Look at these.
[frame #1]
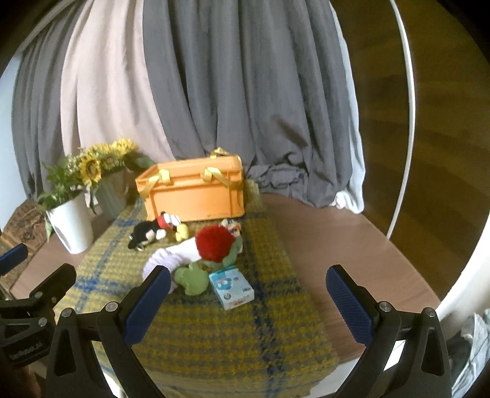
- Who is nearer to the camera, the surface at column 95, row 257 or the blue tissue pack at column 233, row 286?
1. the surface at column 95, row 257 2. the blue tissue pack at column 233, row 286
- 2
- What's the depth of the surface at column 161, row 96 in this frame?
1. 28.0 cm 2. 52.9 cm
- 2
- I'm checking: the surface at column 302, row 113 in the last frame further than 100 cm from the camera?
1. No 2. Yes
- 1
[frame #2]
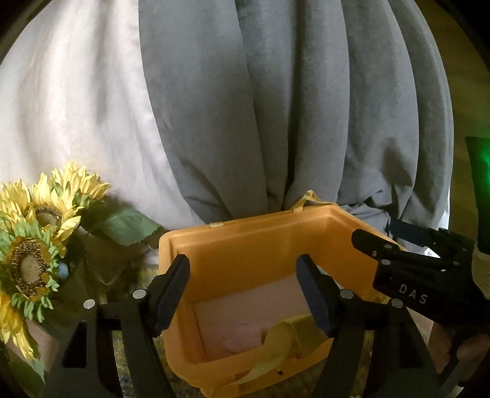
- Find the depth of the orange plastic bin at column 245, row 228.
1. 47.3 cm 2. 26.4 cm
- 2
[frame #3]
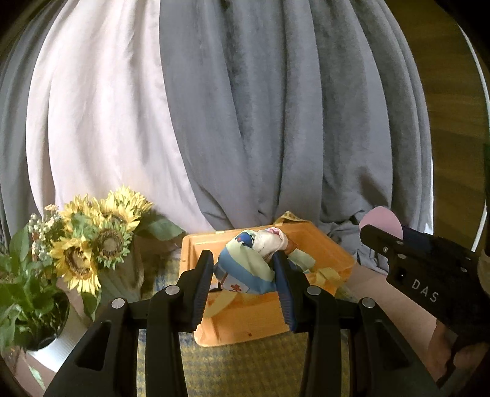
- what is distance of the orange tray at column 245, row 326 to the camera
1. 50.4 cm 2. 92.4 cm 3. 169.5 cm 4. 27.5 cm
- 4
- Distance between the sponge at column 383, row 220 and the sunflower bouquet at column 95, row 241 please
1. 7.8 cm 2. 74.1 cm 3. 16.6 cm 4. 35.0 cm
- 4
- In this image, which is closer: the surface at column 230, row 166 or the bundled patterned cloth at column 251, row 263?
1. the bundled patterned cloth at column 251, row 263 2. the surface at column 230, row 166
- 1
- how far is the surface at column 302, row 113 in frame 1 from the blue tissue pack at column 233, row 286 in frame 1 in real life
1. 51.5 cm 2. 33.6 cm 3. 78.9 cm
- 1
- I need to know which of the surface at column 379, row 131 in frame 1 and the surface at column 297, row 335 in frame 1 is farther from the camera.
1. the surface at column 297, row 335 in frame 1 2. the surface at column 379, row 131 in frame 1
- 2
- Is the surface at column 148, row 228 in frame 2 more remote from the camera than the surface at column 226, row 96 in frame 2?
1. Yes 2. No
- 1
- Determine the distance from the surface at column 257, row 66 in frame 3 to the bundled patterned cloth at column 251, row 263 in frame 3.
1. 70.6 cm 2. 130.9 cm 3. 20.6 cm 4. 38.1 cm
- 4
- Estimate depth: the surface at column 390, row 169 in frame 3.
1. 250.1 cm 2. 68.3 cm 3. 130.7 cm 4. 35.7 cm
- 4
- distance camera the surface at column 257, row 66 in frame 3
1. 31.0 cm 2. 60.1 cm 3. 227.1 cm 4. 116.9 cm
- 1
